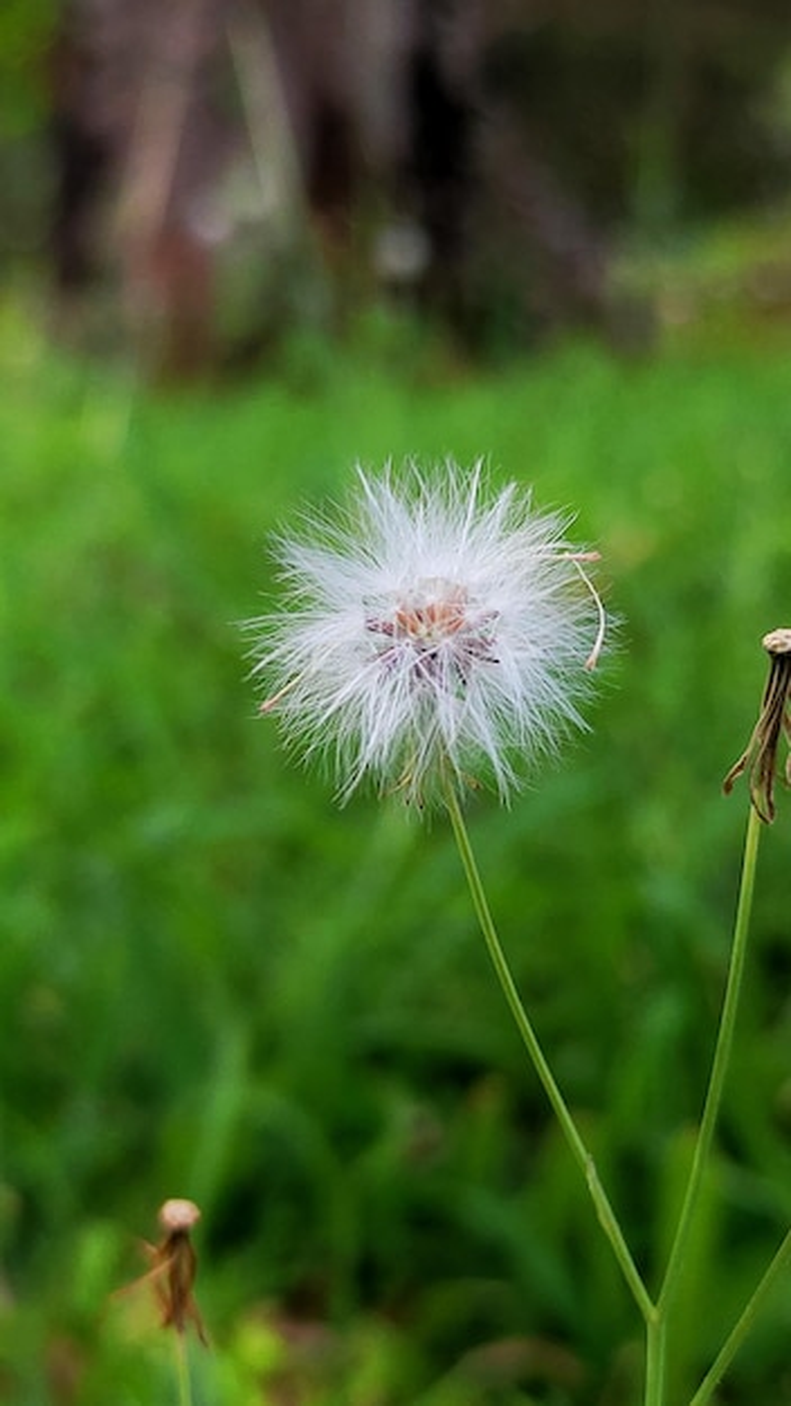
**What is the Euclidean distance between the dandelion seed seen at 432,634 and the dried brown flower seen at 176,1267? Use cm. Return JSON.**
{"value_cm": 4.7}

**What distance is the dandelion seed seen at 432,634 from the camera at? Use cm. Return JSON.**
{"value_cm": 17.3}

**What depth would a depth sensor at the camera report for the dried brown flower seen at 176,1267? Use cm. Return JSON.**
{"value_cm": 17.9}

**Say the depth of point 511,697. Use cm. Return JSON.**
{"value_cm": 17.0}

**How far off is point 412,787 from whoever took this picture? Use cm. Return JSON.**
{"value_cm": 16.4}

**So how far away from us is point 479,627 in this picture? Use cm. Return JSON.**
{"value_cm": 17.5}

